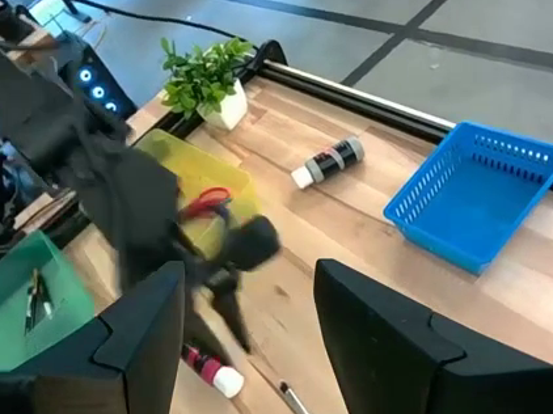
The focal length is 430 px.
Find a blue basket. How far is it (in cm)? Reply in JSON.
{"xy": [465, 199], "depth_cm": 48.5}
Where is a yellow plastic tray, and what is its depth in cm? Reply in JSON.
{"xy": [203, 173], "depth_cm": 69.2}
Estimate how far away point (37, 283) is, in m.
0.702
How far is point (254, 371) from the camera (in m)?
0.475
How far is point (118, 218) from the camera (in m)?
0.298
